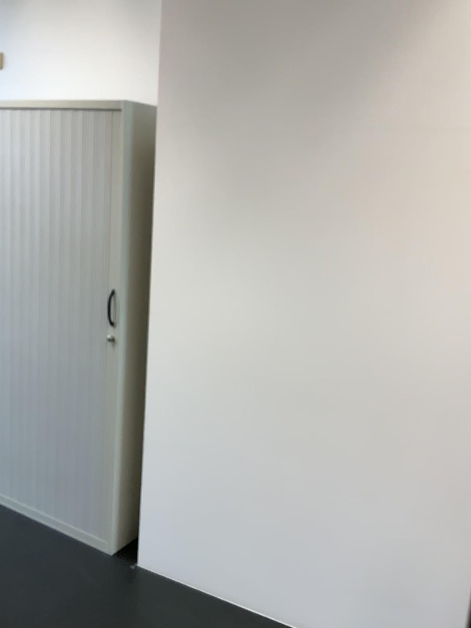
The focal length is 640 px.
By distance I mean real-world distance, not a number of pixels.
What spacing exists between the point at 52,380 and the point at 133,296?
62cm

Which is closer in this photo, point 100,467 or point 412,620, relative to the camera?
point 412,620

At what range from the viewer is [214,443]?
2493mm

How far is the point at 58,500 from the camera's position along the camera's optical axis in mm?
2948

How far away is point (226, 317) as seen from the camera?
2.38 metres

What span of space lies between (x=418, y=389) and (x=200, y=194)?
103 cm

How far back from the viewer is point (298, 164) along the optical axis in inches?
85.0

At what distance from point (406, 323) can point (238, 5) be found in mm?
1215

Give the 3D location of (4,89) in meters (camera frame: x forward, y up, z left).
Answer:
(3.39, 1.20, 1.23)

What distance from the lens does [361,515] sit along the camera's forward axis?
2.25 m

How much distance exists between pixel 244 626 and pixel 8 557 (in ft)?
3.39

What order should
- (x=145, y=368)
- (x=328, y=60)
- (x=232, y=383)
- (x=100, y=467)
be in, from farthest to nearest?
(x=100, y=467) → (x=145, y=368) → (x=232, y=383) → (x=328, y=60)

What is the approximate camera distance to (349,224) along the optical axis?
6.92 feet

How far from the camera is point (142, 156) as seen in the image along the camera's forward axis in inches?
95.8

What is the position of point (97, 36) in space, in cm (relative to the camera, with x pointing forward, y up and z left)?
(305, 134, 66)

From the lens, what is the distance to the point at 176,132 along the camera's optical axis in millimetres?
2362

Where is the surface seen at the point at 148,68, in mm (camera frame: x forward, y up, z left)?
(2925, 1129, 399)

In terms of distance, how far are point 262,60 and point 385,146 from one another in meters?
0.53

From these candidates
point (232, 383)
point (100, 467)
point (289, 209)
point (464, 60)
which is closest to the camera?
point (464, 60)

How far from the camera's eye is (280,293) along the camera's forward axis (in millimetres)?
2264

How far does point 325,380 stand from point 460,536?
658mm

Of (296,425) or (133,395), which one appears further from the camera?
(133,395)
